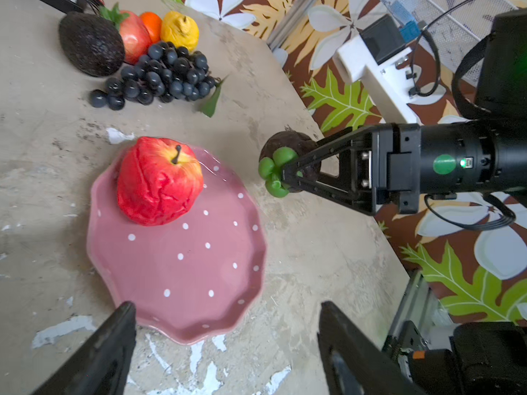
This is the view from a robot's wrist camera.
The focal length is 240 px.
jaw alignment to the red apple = 5.3 cm left and 0.2 cm up
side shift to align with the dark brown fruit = 6.2 cm right
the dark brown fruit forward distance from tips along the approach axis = 16.6 cm
